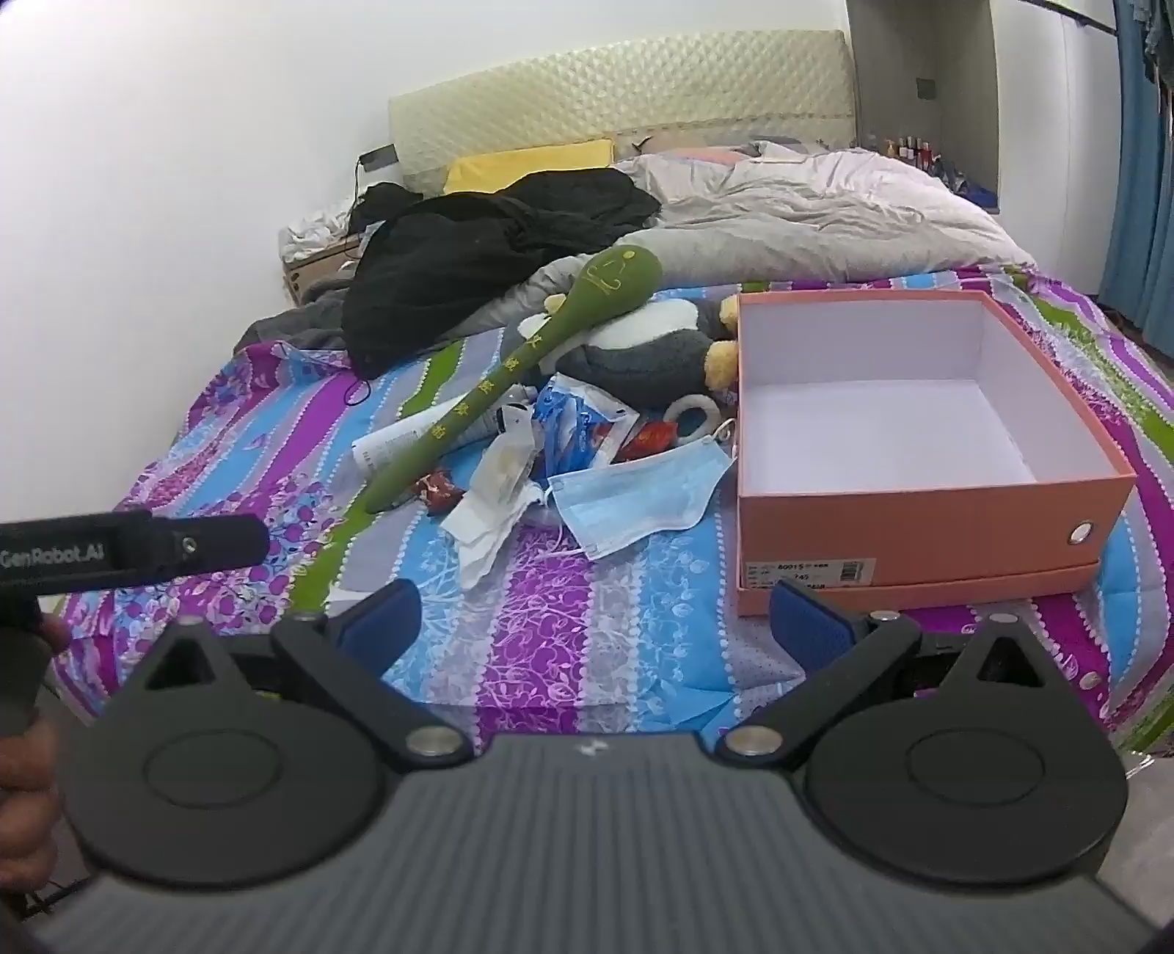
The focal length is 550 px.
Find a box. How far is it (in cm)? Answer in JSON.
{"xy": [919, 459], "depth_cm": 47.4}
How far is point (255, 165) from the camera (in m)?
1.53
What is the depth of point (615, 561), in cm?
45.0
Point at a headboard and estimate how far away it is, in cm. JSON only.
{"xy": [772, 81], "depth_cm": 160.3}
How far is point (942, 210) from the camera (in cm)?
94.2
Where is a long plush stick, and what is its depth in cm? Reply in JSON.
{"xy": [621, 276], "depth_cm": 60.2}
